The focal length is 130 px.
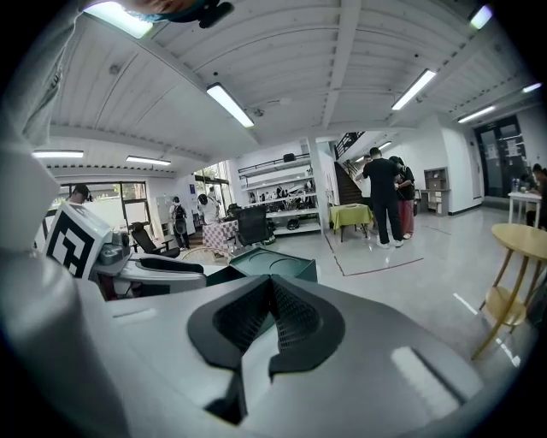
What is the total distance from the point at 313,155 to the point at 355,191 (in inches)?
145.38

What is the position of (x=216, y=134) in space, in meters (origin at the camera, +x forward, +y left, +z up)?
(2.843, 1.410, 1.993)

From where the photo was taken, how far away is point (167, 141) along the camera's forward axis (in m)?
2.40

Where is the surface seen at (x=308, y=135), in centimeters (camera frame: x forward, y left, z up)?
(325.3, -104.0, 218.7)

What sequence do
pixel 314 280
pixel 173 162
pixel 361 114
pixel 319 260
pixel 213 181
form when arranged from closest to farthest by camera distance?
pixel 314 280 → pixel 319 260 → pixel 361 114 → pixel 173 162 → pixel 213 181

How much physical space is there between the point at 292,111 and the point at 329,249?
302.2 centimetres

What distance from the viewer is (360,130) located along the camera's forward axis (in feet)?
9.40

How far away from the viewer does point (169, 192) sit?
422.2 centimetres

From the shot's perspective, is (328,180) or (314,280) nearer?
(314,280)

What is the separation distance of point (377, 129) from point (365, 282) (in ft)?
13.59

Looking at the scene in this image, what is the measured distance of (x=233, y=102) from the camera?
1.49 metres

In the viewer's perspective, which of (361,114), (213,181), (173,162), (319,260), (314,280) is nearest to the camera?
(314,280)

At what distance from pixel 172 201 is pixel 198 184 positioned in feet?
5.84

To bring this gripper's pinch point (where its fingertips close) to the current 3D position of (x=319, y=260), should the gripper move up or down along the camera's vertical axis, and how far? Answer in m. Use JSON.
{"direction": "down", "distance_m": 0.706}

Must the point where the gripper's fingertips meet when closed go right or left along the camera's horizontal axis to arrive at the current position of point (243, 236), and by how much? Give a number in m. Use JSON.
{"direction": "left", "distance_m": 0.454}

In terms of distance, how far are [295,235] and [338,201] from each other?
3.04 metres

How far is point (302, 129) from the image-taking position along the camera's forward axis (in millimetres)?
3274

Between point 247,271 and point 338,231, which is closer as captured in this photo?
point 247,271

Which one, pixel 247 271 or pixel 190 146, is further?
pixel 190 146

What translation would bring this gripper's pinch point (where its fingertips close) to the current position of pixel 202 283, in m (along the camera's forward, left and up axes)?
(0.031, 0.080, -0.035)

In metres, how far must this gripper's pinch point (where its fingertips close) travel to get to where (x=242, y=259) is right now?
0.35

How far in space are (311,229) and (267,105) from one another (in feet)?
9.75

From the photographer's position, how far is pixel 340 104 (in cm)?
219.8

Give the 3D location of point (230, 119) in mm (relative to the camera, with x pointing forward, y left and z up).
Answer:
(2366, 905, 2031)

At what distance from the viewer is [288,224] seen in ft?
11.15

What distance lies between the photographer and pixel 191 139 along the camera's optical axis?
2.69 meters

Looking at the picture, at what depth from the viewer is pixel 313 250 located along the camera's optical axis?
231.7 cm
